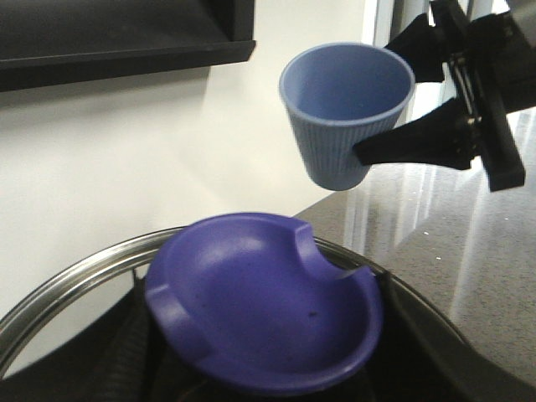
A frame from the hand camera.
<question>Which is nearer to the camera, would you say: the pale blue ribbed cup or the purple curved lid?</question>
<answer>The purple curved lid.</answer>
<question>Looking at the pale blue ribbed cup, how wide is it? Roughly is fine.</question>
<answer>8cm.</answer>
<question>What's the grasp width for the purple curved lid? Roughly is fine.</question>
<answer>5cm.</answer>
